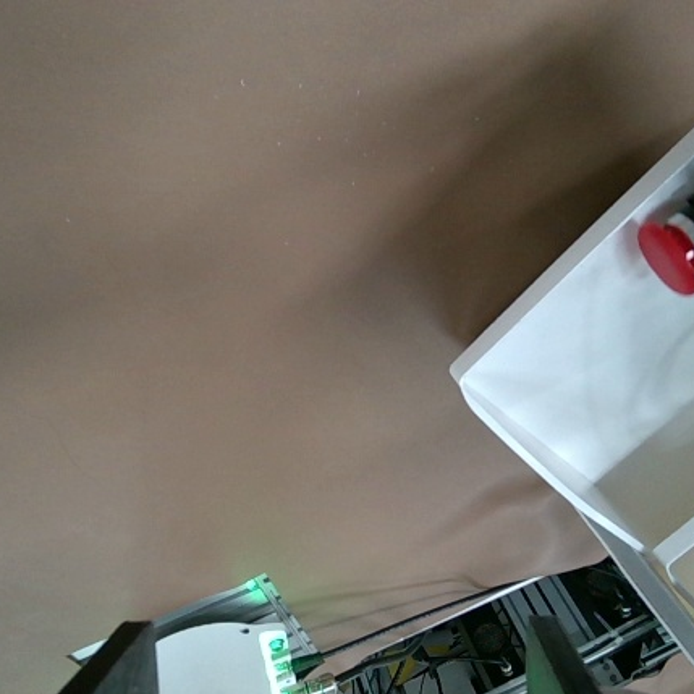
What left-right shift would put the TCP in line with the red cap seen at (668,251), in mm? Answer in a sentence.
The side offset from the fingertips to the red cap seen at (668,251) works out to 142 mm to the right.
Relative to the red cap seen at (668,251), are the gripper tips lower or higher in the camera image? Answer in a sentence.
The gripper tips are lower in the camera image.
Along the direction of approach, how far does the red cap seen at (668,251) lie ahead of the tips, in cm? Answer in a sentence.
The axial distance from the jaws to the red cap seen at (668,251) is 13.6 cm.
